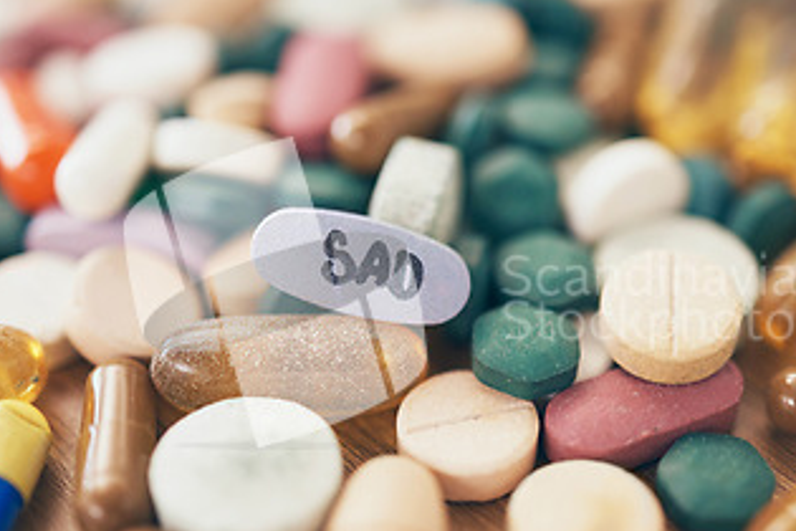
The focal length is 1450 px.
How long is the oval white tablet at pixel (360, 266), as best you can tell? Give it in mm. A rough figure will do.
20 millimeters
Quick check: width of the shiny capsule at pixel (291, 362)? Give it in mm. A rough figure will do.
8 millimeters
How wide is the oval white tablet at pixel (360, 266) where the fingers would close on it? Give it in mm. A rough figure will do.
9 millimeters
Need the shiny capsule at pixel (291, 362)'s length. Give it in mm. A rough figure will do.
24 millimeters
Depth-wise, the oval white tablet at pixel (360, 266) or the transparent yellow capsule at pixel (794, 117): which comes first?
the oval white tablet
